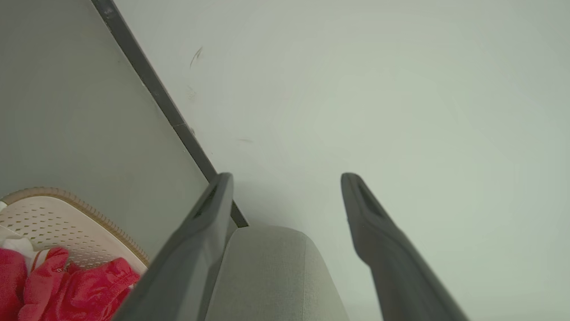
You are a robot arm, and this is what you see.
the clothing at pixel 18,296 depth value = 0.36 metres
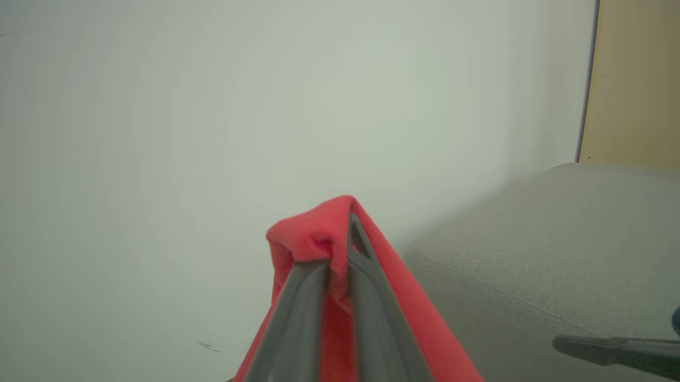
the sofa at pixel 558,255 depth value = 0.48 metres
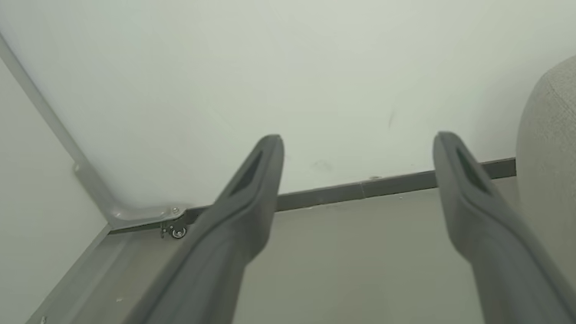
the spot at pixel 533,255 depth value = 0.07 metres
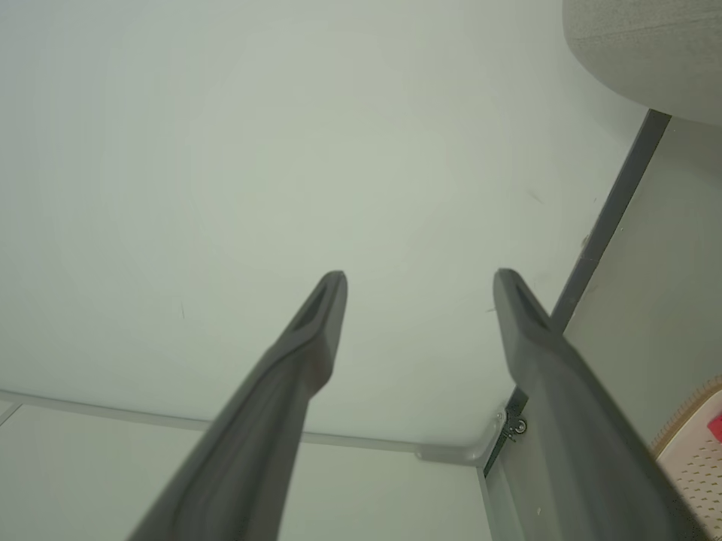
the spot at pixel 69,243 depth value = 0.82 metres
